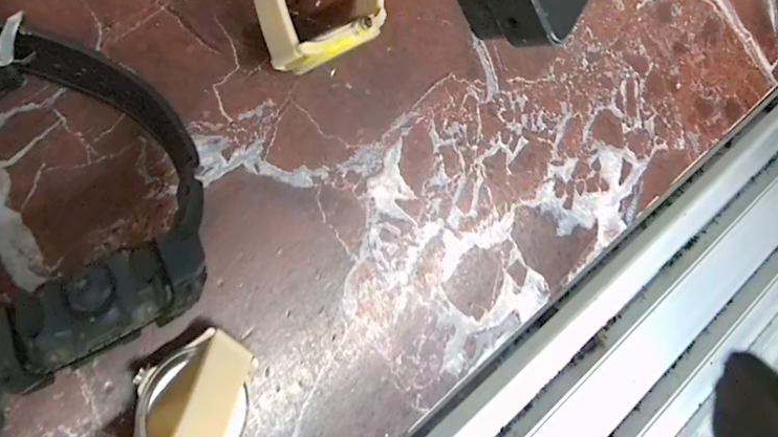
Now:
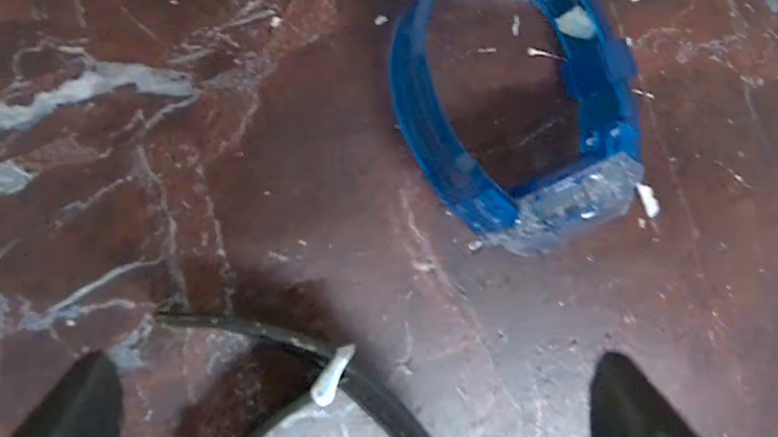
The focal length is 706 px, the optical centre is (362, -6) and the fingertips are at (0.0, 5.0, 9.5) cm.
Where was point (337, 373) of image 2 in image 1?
[11, 36]
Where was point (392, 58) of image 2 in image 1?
out of view
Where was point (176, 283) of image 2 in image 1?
out of view
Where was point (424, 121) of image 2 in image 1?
out of view
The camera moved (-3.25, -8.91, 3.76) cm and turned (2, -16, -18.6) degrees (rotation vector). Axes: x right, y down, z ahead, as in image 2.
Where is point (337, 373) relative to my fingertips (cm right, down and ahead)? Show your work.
In image 1: (11, 36)
Lens distortion: small
Without the rotation = (11, 36) rotated by (-2, 16, 18.6) degrees = (230, -18)
Shift in y = -18 − 373 = -391 px
Pixels from centre = -18 − (-6) = -12 px
Depth = (focal length × move down − pixels from centre × move ahead) / shift = (706 × (-8.91) − (-12) × 3.76) / (-391) = (-6290.46 − (-45.12)) / (-391) = -6245.34 / (-391) = 16.0 cm
Right of the camera ≈ -0.6 cm
Down from the camera ≈ 8.0 cm
Offset = (right, down, depth) − fingertips = (-0.6, 8.0, 16.0) − (0.0, 5.0, 9.5) = (-0.6, 3.0, 6.5) cm
If I closed now, would that point be between the fingertips? no
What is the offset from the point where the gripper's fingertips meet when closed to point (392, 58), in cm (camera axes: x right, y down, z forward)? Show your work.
In image 1: out of view, so can't triangulate
Estimated depth ≈ 19.7 cm
Right of the camera = (x − centre x) × depth / focal length = (392 − 362) × 19.7 / 706 = 0.8 cm
Down from the camera = (y − centre y) × depth / focal length = (58 − (-6)) × 19.7 / 706 = 1.8 cm
Offset = (right, down, depth) − fingertips = (0.8, 1.8, 19.7) − (0.0, 5.0, 9.5) = (0.8, -3.2, 10.2) cm
If I closed now, would that point be between the fingertips? no
